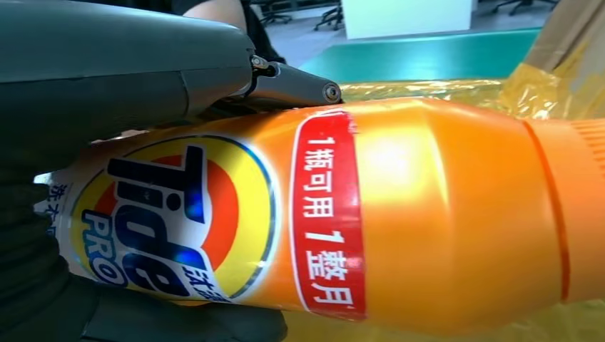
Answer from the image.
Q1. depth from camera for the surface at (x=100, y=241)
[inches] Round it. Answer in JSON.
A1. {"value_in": 3}

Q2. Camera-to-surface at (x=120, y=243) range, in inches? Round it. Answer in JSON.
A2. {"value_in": 3}

